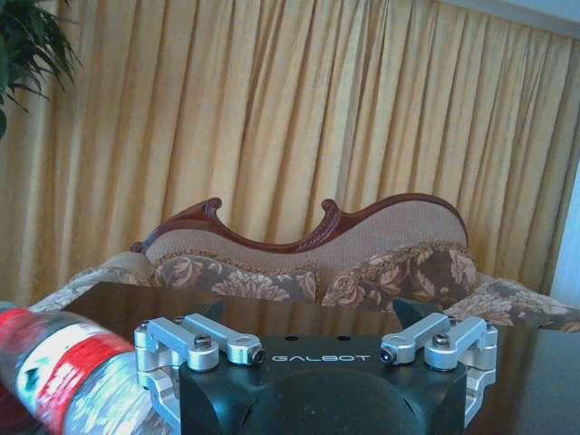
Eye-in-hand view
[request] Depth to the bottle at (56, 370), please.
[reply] 0.22 metres
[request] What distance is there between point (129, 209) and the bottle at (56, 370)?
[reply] 2.11 metres
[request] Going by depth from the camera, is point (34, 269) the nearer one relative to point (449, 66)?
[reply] yes
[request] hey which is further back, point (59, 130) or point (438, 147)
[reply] point (438, 147)
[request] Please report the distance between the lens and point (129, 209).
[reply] 2.15 metres
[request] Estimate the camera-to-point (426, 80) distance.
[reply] 2.39 metres
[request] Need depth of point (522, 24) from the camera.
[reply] 2.46 metres
